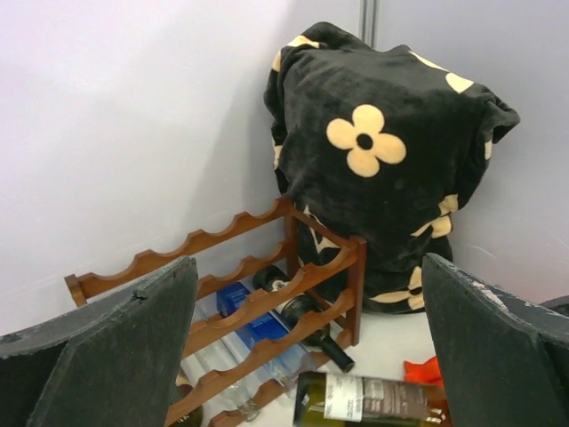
### Need depth of pixel x=378, y=279 from the camera. In cm, please.
73.9

### depth of the reddish-brown rack at x=235, y=319
In cm, please.
55.4

### Where along the depth axis is the bottle at x=365, y=399, counting from the camera in cm?
45.6

### Estimate the distance between the camera and pixel x=487, y=221. In cm, please.
73.8

